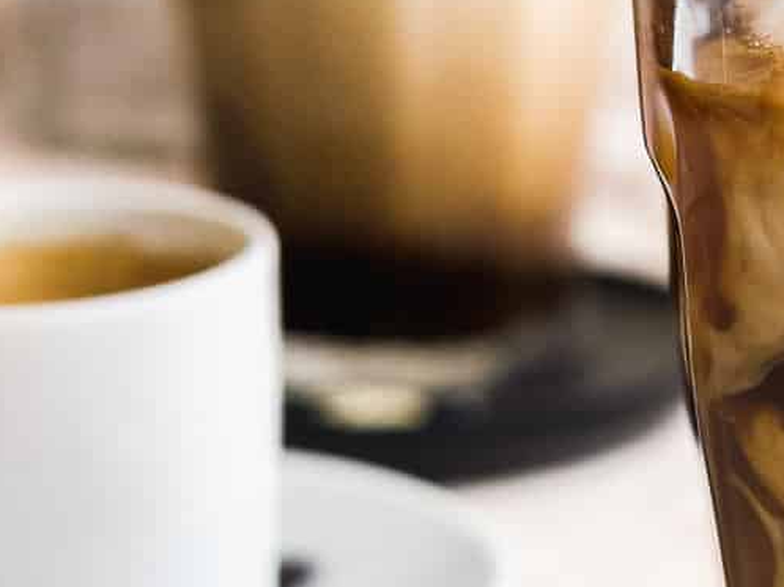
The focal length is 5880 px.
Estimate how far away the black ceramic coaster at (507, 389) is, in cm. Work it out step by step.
Opposite edges: (284, 431), (677, 344)
Real size ≈ 5.8 cm
Apparent size = sqrt((677 - 284)^2 + (431 - 344)^2) = 403 px
Depth = focal length * real size / apparent size = 5880 * 5.8 / 403 = 84.6 cm
